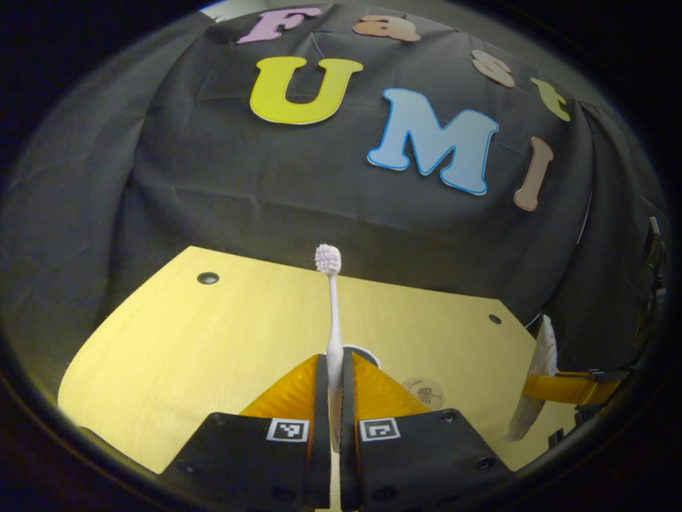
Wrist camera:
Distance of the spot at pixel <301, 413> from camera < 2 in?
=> nope
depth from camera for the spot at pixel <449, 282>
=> 28.6 in
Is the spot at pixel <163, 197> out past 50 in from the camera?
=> nope
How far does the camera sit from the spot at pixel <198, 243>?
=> 25.9 in
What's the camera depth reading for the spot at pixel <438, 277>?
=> 28.3 in
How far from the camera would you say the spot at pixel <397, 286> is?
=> 27.8 in
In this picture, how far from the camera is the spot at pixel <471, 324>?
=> 22.2 in
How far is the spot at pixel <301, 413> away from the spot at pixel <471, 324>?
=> 25.8 in
